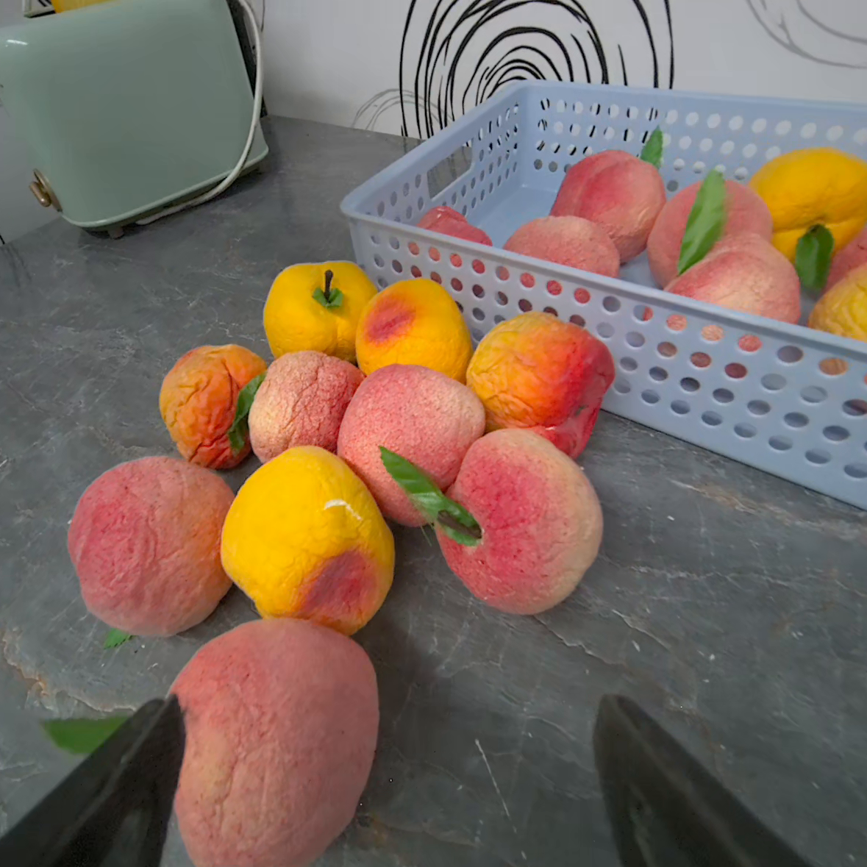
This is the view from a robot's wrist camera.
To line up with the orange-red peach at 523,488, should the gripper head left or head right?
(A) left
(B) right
(B) right

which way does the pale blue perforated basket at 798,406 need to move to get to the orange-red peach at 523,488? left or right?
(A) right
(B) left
(B) left

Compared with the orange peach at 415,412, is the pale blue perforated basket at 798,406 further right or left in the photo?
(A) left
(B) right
(B) right

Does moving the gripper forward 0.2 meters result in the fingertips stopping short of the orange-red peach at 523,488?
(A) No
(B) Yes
(A) No

